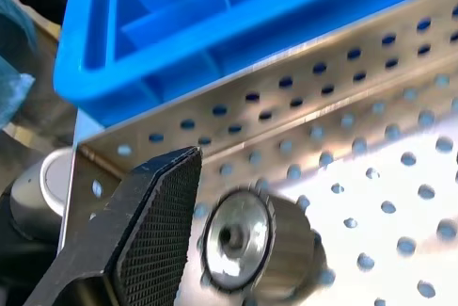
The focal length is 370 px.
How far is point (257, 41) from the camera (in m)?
0.139
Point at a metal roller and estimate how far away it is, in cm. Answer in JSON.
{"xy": [259, 238], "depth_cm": 11.0}
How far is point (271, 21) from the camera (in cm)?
12.7
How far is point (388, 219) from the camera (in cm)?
13.2
